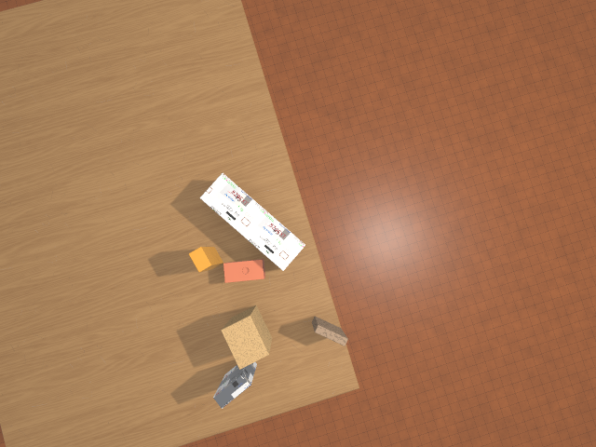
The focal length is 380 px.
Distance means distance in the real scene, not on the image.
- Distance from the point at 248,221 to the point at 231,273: 11.8 centimeters
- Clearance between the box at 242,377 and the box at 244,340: 1.0 centimeters
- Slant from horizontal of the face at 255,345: 0°
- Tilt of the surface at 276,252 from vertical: 90°
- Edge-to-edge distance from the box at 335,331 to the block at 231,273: 13.4 centimeters
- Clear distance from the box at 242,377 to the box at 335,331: 14.4 centimeters
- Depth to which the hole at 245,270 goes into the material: 0.4 centimeters
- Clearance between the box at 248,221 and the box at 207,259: 6.3 centimeters
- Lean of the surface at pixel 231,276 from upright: 90°
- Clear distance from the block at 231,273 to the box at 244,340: 5.7 centimeters
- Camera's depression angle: 86°
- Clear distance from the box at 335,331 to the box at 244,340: 9.0 centimeters
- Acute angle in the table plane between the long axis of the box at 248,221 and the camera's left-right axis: 41°
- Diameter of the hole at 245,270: 1.4 centimeters
